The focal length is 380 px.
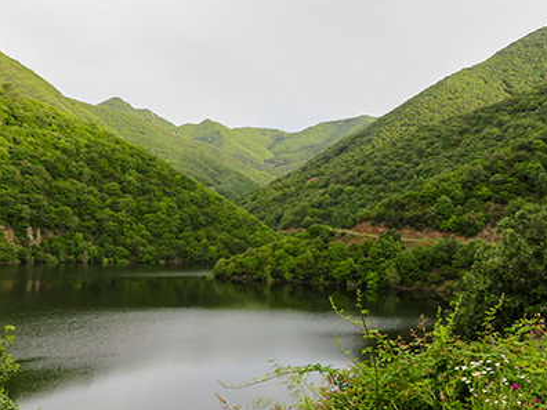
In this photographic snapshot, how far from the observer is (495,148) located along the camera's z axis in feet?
274

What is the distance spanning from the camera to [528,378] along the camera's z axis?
3937 mm

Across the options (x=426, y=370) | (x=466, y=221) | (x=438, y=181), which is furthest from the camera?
(x=438, y=181)

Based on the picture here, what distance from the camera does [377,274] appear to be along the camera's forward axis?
54704 mm

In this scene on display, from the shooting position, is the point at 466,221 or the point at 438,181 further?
the point at 438,181

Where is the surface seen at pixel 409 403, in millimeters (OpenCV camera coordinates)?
(1665, 2479, 4699)

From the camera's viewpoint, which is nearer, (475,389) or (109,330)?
(475,389)

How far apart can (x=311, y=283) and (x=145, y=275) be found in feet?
101

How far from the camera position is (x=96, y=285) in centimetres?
5482

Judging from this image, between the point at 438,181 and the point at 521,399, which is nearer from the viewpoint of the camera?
the point at 521,399

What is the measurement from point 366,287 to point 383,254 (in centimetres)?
606

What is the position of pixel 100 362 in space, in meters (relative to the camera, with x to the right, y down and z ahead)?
(-11.32, 10.30, 23.16)

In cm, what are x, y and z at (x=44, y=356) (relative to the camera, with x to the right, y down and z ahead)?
(-1504, 1001, 2304)

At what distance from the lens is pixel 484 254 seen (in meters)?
19.5

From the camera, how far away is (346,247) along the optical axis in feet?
202

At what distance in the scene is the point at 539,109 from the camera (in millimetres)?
87817

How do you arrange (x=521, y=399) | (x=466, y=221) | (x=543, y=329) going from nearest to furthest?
(x=521, y=399) < (x=543, y=329) < (x=466, y=221)

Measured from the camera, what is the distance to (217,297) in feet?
165

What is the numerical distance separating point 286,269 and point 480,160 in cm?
3796

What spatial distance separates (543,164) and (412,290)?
27.1 m

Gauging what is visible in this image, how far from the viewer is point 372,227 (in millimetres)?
72169

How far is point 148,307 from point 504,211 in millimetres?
49548

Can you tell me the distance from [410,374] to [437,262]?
53.1 meters
